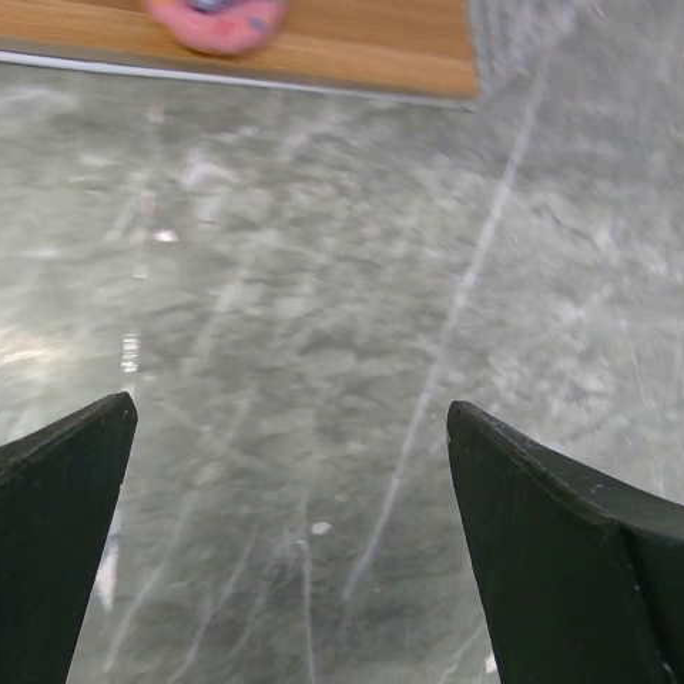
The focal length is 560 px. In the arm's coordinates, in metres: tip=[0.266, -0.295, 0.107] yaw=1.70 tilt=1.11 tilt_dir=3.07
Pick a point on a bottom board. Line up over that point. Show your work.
Bottom board: pixel (398, 40)
Going straight down, the gripper lands at: (216, 427)
Offset right in the image ≈ 0.079 m
Offset up in the image ≈ 0.193 m
Image right, in the arm's axes = (cos(yaw), sin(yaw)) = (cos(1.70), sin(1.70)) = (-0.129, 0.992)
Image up, in the arm's axes = (-sin(yaw), cos(yaw)) = (-0.992, -0.129)
Move = offset right * image right + offset up * image up = 0.079 * (-0.129, 0.992) + 0.193 * (-0.992, -0.129) = (-0.202, 0.053) m
Target = tip + move = (0.266, -0.295) + (-0.202, 0.053) = (0.064, -0.242) m
Length of the move = sqrt((-0.202)^2 + 0.053^2) = 0.209 m
Already lined up (within 0.02 m)? 0.209 >= 0.02, so no
